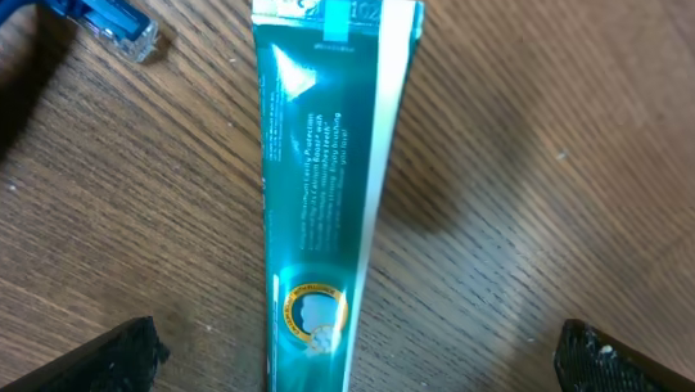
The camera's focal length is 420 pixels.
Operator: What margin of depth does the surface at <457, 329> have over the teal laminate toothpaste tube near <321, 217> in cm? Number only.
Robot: 4.1
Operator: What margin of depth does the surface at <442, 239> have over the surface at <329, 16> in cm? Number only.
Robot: 3.4
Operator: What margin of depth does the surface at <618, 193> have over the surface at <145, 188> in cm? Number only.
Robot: 2.2
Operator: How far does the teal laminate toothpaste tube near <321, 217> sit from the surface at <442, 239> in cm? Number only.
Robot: 4.3
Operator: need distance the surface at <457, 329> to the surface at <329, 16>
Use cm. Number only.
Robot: 9.9
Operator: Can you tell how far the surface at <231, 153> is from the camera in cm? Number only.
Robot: 9.9
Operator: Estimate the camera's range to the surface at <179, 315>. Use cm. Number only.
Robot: 11.3
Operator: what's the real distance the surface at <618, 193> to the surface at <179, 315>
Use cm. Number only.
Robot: 13.0
